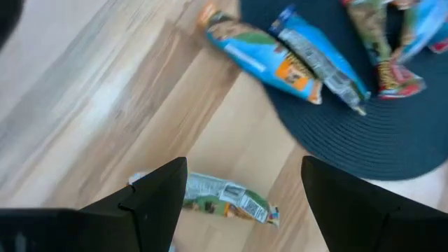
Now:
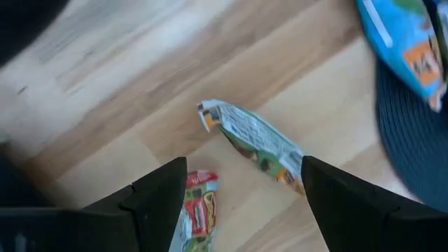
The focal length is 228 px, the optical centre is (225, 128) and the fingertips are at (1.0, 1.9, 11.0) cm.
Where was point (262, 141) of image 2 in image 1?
[197, 189]
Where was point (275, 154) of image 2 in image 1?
[213, 194]
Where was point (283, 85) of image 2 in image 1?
[196, 134]
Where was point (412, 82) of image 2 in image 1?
[292, 90]
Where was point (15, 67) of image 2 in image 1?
out of view
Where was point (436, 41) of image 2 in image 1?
[294, 57]
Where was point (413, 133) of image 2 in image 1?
[318, 125]
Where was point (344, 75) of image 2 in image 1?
[242, 104]
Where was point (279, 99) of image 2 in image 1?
[197, 146]
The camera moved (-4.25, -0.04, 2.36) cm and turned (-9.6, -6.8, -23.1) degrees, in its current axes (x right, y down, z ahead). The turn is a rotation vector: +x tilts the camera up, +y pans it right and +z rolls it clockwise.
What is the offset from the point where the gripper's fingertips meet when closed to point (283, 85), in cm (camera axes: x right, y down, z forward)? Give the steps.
In image 1: (196, 134)
Lens distortion: small
Corrected for the turn = (196, 134) rotated by (9.6, 6.8, 23.1) degrees = (230, 90)
Disparity in x = 230 − 283 = -53 px
Pixels from centre = 230 − 225 = 5 px
Depth = (focal length × move right − pixels from centre × move ahead) / disparity = (228 × (-4.25) − 5 × 2.36) / (-53) = (-969 − 11.8) / (-53) = -980.8 / (-53) = 18.5 cm
Right of the camera = (x − centre x) × depth / focal length = (283 − 225) × 18.5 / 228 = 4.7 cm
Down from the camera = (y − centre y) × depth / focal length = (85 − 128) × 18.5 / 228 = -3.5 cm
From the fingertips = (right, down, depth) − fingertips = (4.7, -3.5, 18.5) − (1.0, 1.9, 11.0) = (3.7, -5.4, 7.5) cm
Between the fingers? no
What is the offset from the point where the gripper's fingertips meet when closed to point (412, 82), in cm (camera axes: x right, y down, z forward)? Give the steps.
In image 1: (292, 90)
Lens distortion: small
Corrected for the turn = (292, 90) rotated by (9.6, 6.8, 23.1) degrees = (343, 86)
Disparity in x = 343 − 412 = -69 px
Pixels from centre = 343 − 225 = 118 px
Depth = (focal length × move right − pixels from centre × move ahead) / disparity = (228 × (-4.25) − 118 × 2.36) / (-69) = (-969 − 278.48) / (-69) = -1247.48 / (-69) = 18.1 cm
Right of the camera ≈ 15.1 cm
Down from the camera ≈ -3.7 cm
From the fingertips = (right, down, depth) − fingertips = (15.1, -3.7, 18.1) − (1.0, 1.9, 11.0) = (14.1, -5.6, 7.1) cm
Between the fingers? no
